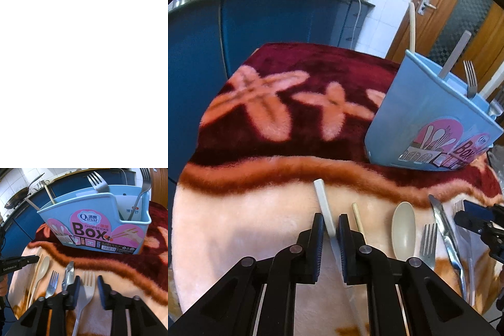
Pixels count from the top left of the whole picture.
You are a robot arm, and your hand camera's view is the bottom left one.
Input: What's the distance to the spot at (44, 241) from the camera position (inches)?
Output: Roughly 9.3 in
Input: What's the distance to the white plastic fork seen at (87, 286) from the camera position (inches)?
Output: Roughly 4.7 in
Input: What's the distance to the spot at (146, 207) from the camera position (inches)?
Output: Roughly 3.1 in
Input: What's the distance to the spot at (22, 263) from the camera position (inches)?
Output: Roughly 5.5 in
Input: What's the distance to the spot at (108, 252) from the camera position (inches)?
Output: Roughly 5.7 in
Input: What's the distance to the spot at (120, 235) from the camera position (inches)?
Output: Roughly 4.0 in
